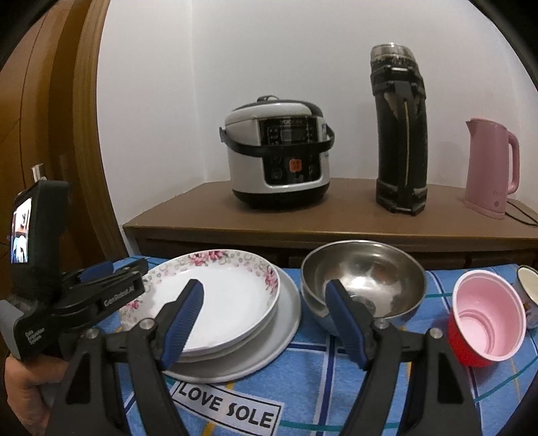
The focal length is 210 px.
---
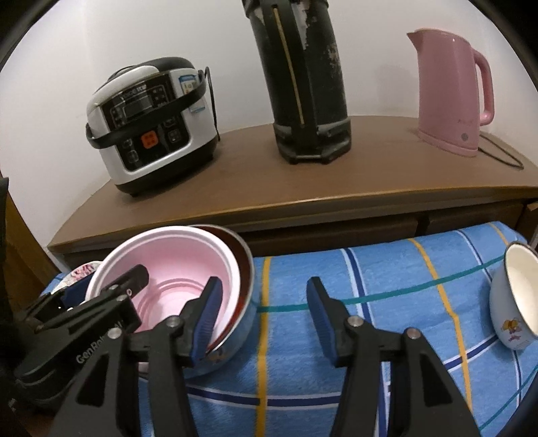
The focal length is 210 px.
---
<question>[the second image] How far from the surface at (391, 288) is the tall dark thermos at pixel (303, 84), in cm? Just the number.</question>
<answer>22.0</answer>
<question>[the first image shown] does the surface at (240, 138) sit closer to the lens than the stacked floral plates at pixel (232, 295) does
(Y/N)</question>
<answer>N</answer>
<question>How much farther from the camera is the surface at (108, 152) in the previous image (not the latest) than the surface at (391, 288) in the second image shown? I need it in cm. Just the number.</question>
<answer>19.5</answer>
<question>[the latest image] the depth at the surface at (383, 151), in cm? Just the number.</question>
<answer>24.9</answer>
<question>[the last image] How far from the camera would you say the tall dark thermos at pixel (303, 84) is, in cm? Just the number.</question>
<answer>17.9</answer>
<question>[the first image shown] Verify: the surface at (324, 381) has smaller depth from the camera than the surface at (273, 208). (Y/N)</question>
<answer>Y</answer>
